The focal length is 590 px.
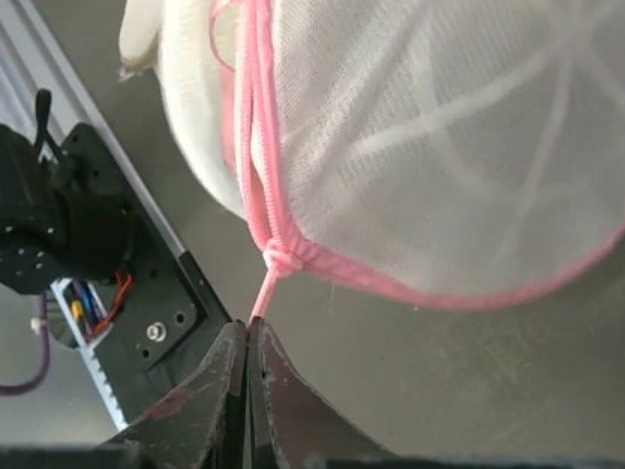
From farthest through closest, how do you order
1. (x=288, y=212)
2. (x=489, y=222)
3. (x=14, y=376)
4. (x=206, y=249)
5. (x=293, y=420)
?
1. (x=14, y=376)
2. (x=206, y=249)
3. (x=489, y=222)
4. (x=288, y=212)
5. (x=293, y=420)

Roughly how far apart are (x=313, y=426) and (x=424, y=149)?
89 millimetres

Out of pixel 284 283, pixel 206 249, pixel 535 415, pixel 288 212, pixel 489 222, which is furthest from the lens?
pixel 206 249

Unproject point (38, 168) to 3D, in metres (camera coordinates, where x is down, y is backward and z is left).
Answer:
(-0.040, -0.339, 0.164)

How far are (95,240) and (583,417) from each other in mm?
303

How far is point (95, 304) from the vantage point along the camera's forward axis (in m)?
0.438

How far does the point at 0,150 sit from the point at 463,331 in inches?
10.85

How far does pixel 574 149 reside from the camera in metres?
0.174

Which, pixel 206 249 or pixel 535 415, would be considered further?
pixel 206 249

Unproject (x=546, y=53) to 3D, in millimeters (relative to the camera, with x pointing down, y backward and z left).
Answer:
(-47, -158, -60)

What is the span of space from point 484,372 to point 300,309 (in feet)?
0.367

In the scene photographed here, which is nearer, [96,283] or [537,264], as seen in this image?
[537,264]

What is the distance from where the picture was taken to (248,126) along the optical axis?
137mm

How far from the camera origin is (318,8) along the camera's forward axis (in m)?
0.132

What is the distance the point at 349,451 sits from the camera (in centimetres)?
7.3

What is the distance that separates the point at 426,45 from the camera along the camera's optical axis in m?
0.144

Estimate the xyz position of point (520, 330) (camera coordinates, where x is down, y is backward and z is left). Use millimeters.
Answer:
(48, -298, -103)

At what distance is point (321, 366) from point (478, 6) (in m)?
0.244

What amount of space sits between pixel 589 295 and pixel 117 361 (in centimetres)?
31.2

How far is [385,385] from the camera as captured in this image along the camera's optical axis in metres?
0.328

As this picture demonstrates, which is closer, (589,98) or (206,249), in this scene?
(589,98)

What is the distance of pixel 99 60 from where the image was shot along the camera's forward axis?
0.467 m

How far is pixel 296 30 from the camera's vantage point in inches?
5.16
